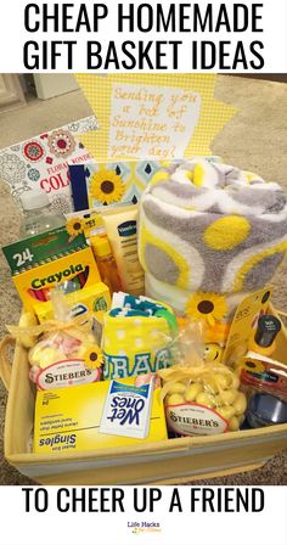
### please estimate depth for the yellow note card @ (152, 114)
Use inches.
38in

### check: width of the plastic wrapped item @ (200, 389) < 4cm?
No

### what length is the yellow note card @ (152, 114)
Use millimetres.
182mm

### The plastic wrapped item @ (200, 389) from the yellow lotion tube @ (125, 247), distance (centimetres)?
22cm

